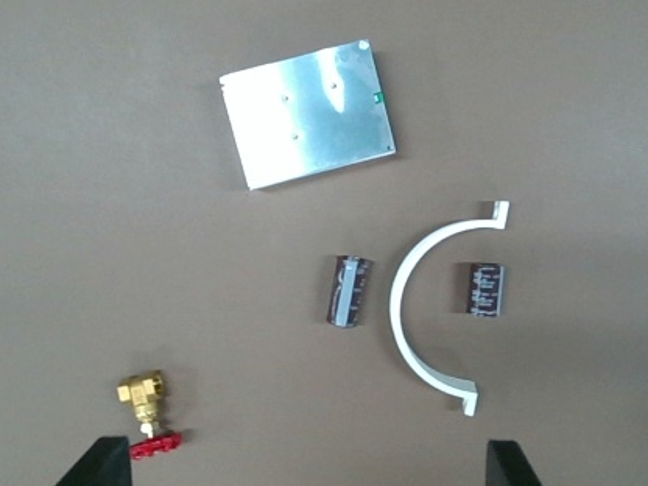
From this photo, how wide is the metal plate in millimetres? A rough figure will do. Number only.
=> 130
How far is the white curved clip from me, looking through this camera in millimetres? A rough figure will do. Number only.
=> 558
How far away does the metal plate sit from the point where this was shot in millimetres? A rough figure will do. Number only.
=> 515
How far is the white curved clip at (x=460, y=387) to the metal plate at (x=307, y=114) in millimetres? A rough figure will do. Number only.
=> 282
